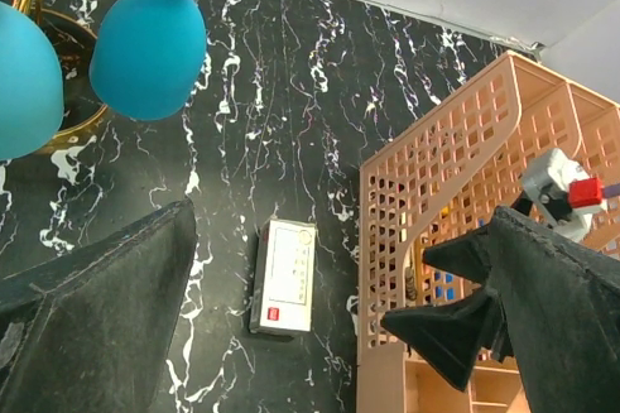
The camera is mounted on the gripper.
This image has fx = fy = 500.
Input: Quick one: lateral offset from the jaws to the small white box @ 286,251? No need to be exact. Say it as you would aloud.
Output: left six centimetres
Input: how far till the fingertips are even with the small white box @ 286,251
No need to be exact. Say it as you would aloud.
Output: eighteen centimetres
